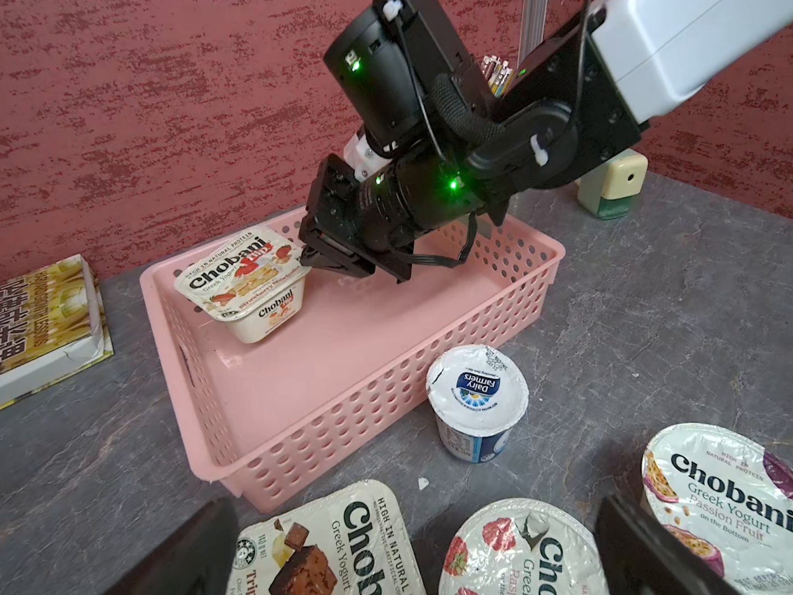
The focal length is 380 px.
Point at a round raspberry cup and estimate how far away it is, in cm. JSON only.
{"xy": [516, 571], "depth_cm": 20.8}
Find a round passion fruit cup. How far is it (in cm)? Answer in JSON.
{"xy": [737, 513], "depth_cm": 21.7}
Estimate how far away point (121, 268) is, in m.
0.534
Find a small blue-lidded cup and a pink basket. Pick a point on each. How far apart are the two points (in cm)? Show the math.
Small blue-lidded cup: at (476, 392), depth ≈ 27.9 cm
Pink basket: at (349, 409), depth ≈ 28.4 cm
Difference across the image ≈ 9.6 cm
Depth difference = 28.4 - 27.9 = 0.5 cm
Distance = √(difference across the image² + depth difference²) = √(9.6² + 0.5²) = 9.6 cm
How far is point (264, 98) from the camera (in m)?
0.538
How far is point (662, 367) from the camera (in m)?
0.355
